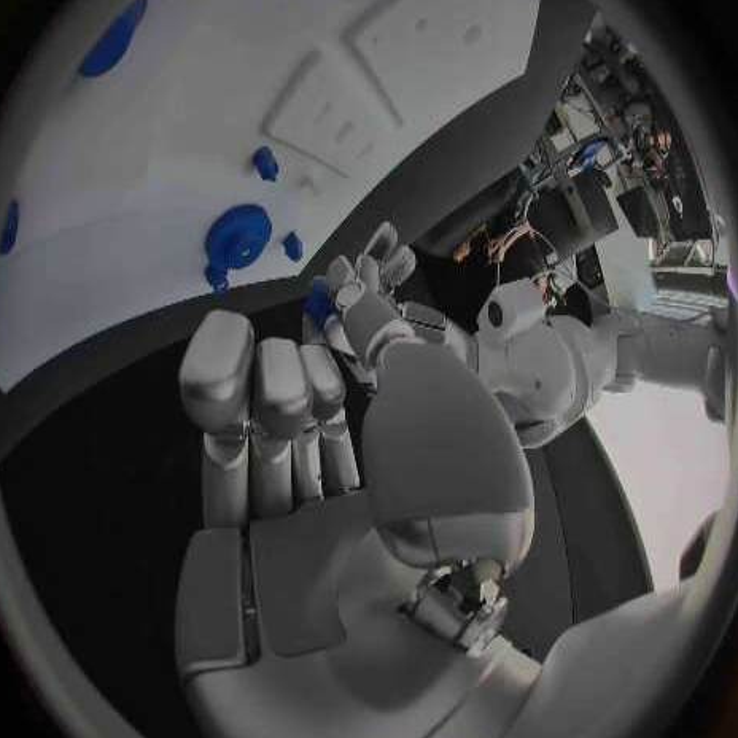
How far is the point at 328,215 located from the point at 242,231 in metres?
0.118

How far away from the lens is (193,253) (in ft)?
0.432

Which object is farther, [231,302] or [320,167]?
[231,302]

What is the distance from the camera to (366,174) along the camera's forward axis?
19.3 cm

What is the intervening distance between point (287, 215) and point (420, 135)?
0.157 meters

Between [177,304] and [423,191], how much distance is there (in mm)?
403

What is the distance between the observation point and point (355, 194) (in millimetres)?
221

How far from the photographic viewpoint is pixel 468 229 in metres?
1.308

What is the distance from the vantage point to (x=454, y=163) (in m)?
0.277

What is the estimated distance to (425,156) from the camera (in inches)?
9.06

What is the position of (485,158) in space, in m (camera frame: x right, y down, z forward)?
(0.229, -0.322, 0.301)

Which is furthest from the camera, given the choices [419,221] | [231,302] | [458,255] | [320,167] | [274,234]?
[458,255]

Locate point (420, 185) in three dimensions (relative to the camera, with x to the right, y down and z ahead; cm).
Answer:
(8.9, -24.5, 30.3)

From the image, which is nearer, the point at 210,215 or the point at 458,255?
the point at 210,215

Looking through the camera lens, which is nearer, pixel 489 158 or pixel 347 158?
pixel 347 158

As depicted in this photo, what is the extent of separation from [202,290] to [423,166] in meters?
0.315

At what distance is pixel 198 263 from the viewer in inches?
5.70

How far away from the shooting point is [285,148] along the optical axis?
0.113 m

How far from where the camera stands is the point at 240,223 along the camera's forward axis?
132mm

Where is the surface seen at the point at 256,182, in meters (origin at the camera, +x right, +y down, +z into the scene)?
(-0.082, -0.113, 0.123)

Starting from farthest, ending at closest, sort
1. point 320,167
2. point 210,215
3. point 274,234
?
point 274,234
point 320,167
point 210,215

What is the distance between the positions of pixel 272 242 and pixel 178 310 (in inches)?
5.06

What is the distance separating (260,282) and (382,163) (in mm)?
207
